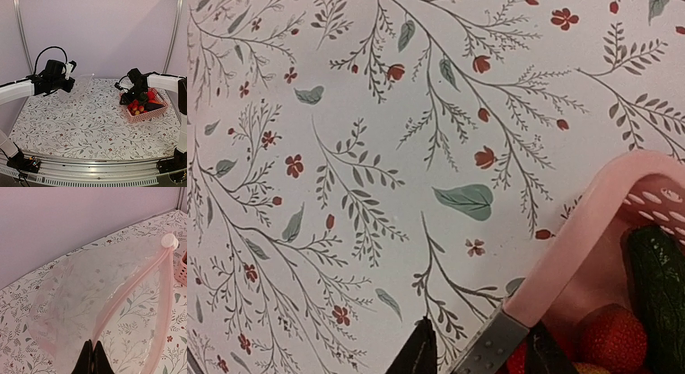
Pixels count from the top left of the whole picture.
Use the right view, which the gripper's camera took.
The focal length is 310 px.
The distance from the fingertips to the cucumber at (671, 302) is 95 millimetres.
